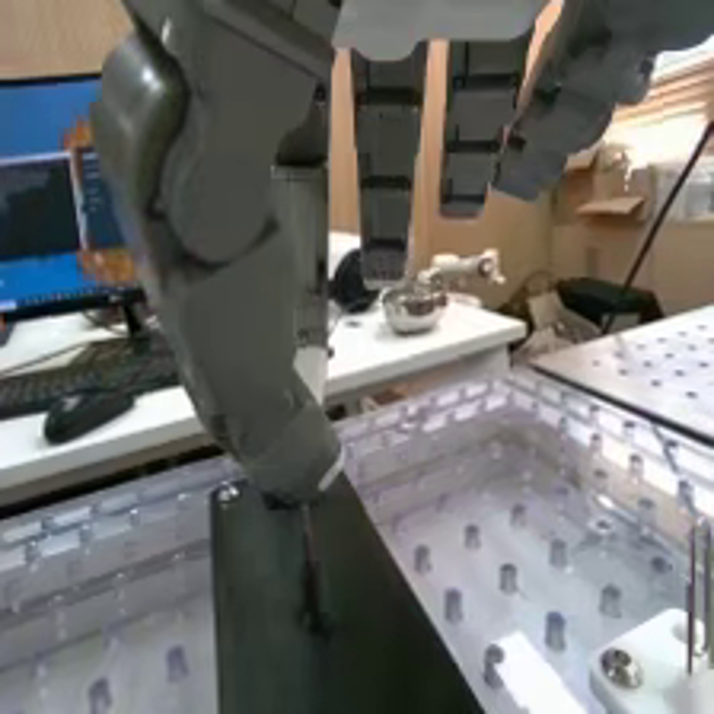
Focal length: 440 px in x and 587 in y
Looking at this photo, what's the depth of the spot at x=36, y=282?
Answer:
Somewhere near 808 mm.
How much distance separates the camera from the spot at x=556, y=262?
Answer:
It's 3164 mm away.
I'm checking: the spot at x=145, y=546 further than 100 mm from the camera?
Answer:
Yes.
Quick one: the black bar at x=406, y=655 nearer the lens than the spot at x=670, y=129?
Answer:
Yes.
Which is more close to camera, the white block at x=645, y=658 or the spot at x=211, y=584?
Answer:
That's the white block at x=645, y=658.
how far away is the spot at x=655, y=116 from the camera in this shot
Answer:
The camera is 2608 mm from the spot at x=655, y=116.
